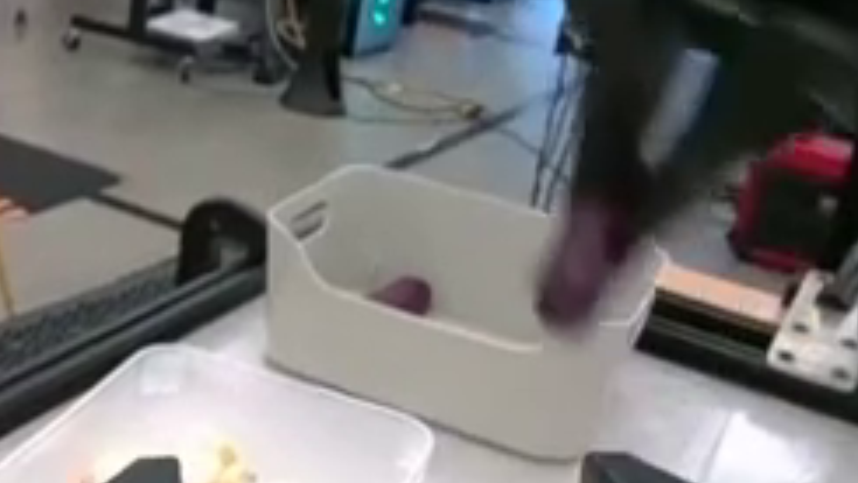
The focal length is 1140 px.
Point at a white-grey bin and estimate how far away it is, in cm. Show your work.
Pixel: (478, 369)
Edges: (269, 252), (621, 360)
Apparent span = sqrt((621 - 269)**2 + (360 - 252)**2) = 368 px
True span ~ 18.2 cm
Distance from the camera = focal length * true span / apparent span = 1140 * 18.2 / 368 = 56.4 cm
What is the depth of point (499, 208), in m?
0.657
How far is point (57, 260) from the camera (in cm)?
277.3
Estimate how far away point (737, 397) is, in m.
0.659
